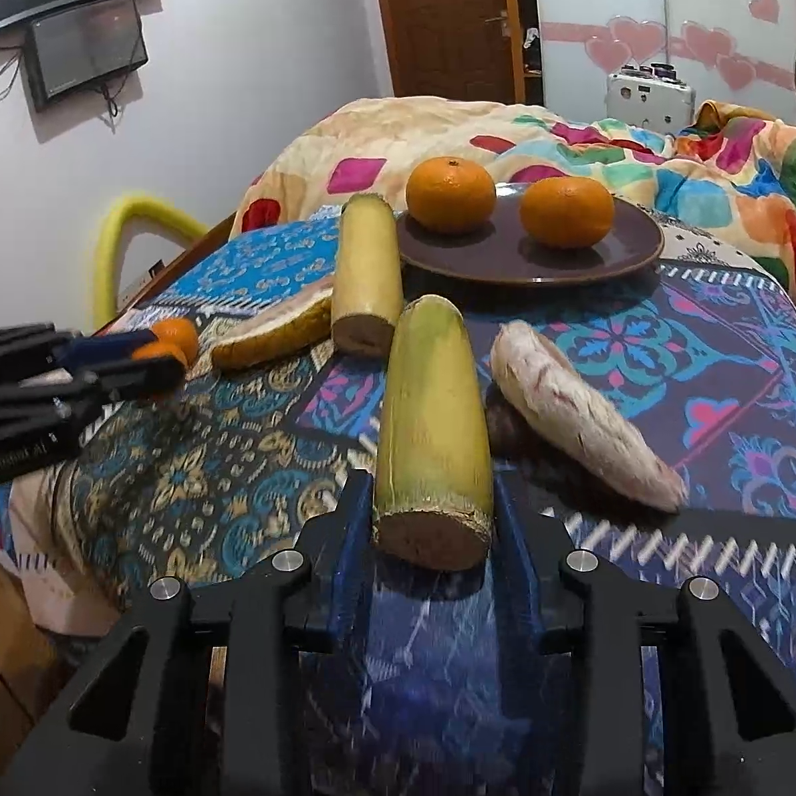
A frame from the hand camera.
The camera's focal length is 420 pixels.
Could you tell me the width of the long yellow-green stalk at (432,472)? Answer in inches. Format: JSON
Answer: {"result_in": 1.2}
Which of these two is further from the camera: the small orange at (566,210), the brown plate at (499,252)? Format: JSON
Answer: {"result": "brown plate"}
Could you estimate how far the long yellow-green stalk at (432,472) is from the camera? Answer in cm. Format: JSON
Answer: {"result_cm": 10.5}
